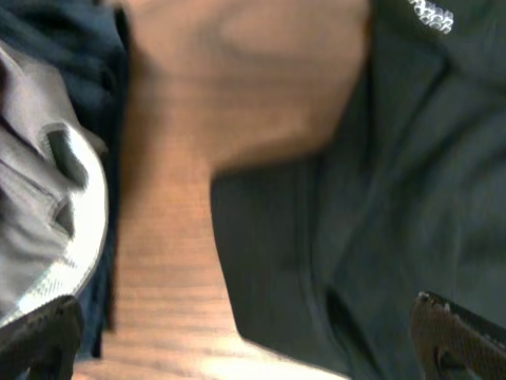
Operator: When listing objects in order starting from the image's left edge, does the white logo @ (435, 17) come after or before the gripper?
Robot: after
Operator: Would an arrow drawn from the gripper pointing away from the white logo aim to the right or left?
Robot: left
